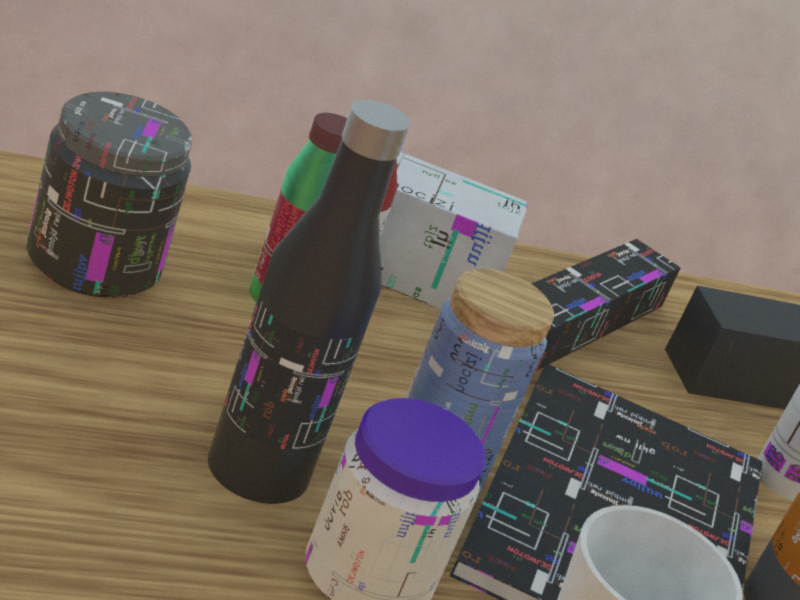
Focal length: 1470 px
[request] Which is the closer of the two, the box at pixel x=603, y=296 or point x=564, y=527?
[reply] Point x=564, y=527
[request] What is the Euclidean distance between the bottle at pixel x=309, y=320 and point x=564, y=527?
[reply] 218 mm
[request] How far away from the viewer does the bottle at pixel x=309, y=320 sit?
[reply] 747 mm
